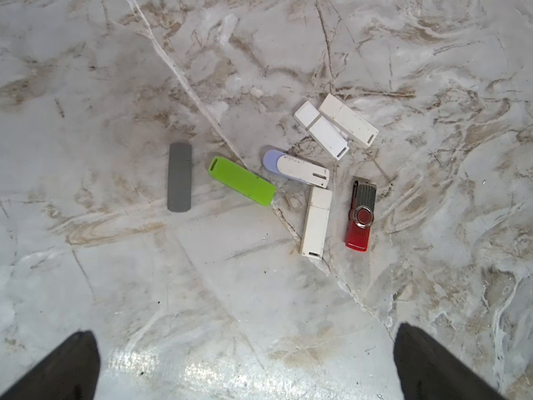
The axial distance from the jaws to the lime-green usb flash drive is 6.5 inches.
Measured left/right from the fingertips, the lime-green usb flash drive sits 0.2 inches to the left.
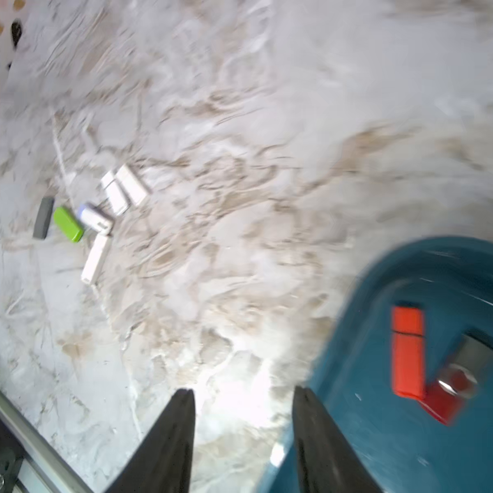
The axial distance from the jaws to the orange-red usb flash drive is 2.7 inches.
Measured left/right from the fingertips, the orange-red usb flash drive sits 4.3 inches to the right.
